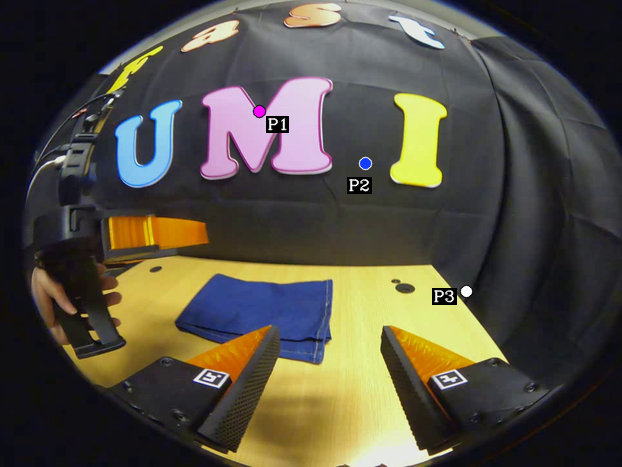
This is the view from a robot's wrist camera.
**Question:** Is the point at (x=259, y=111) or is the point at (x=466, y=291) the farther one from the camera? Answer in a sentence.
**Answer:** The point at (x=466, y=291) is further away.

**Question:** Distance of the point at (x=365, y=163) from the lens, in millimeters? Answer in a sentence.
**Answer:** I'd say 482 millimeters.

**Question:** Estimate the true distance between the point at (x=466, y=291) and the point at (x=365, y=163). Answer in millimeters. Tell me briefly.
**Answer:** 657 millimeters

